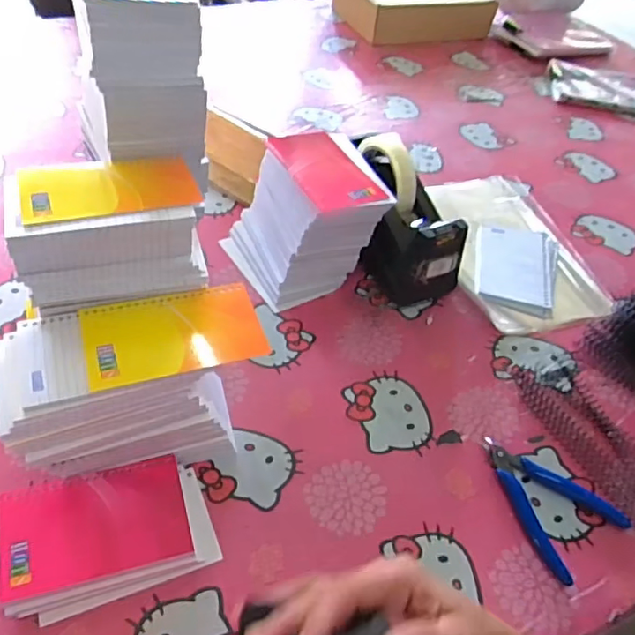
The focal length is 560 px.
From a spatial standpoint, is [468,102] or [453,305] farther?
[468,102]

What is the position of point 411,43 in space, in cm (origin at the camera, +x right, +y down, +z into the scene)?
(18.1, -53.7, 113.1)

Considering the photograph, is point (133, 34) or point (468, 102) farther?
point (468, 102)

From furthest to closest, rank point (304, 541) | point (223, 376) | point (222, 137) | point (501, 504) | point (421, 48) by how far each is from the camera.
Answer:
point (421, 48) → point (222, 137) → point (223, 376) → point (501, 504) → point (304, 541)

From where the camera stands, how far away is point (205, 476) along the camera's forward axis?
0.46 metres

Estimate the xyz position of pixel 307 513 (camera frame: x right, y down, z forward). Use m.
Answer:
(-0.009, 0.158, 0.447)

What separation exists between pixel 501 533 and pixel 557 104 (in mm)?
814

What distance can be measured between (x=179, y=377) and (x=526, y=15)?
1.24m

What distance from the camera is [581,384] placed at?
0.57m

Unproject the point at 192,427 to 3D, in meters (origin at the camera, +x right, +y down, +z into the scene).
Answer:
(-0.098, 0.086, 0.429)

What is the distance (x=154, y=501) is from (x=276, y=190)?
0.34 meters

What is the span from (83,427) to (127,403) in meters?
0.03

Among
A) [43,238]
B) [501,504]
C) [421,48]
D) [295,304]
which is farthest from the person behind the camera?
[421,48]

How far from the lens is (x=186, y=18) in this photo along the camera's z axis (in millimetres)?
410

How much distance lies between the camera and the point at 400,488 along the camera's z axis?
47.5 cm

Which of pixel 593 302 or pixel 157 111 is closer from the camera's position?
pixel 157 111

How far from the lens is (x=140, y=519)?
1.324ft

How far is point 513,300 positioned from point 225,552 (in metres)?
0.42

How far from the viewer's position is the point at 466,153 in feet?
2.85

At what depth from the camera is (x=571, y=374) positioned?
1.902 ft

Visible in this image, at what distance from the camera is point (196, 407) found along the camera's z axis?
0.42 meters

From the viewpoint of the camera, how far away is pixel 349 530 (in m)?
0.44

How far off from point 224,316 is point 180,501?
145 mm
